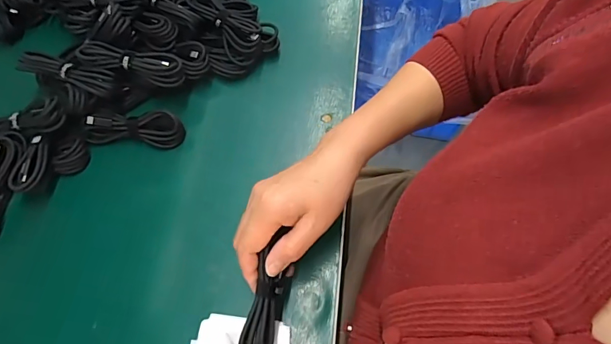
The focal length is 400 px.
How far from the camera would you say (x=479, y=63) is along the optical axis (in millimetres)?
350

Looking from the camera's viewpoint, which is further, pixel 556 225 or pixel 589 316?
pixel 556 225

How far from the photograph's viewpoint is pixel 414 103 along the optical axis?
14.55 inches

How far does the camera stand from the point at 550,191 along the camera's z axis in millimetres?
201

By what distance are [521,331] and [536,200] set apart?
0.065 m

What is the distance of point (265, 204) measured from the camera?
1.018ft

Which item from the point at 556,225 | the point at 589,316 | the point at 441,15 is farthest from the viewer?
the point at 441,15

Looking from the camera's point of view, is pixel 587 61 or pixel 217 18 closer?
pixel 587 61

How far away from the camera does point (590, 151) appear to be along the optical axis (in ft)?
0.623

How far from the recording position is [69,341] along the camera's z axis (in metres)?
0.379

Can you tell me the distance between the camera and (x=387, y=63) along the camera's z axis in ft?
4.513

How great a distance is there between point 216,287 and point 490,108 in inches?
11.30

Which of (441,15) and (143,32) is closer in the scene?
(143,32)

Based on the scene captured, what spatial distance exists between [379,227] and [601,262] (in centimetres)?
31.0

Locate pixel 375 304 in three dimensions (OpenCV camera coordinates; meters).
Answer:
(0.063, 0.119, 0.360)

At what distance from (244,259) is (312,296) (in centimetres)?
9.1

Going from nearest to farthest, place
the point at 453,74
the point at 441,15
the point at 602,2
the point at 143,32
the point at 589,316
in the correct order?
the point at 589,316 → the point at 602,2 → the point at 453,74 → the point at 143,32 → the point at 441,15

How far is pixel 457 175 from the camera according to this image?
0.243 m

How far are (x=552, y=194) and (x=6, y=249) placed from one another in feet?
1.644

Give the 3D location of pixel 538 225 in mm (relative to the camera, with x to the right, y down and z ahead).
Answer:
(119, 27, 202)

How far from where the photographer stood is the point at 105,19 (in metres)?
0.425

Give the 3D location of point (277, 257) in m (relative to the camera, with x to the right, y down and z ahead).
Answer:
(-0.022, 0.068, 0.318)

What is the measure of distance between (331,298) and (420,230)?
154 millimetres
